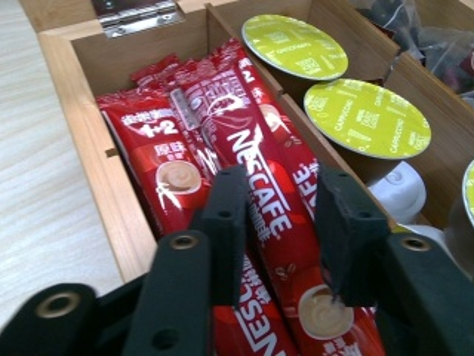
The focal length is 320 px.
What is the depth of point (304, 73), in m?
0.138
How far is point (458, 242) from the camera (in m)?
0.111
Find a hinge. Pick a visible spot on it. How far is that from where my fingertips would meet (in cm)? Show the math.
Where the fingertips would meet: at (282, 199), depth ~ 11.4 cm
Hinge: at (126, 17), depth ~ 15.4 cm
Ahead = object depth - fingertip depth = 15.4 - 11.4 = 4.0 cm
Right of the fingertips ~ -7.1 cm
Down from the fingertips ~ -8.5 cm
Total distance = sqrt(ahead**2 + right**2 + down**2) = sqrt(4.0**2 + (-7.1)**2 + (-8.5)**2) = 11.8 cm
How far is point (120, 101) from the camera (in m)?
0.126
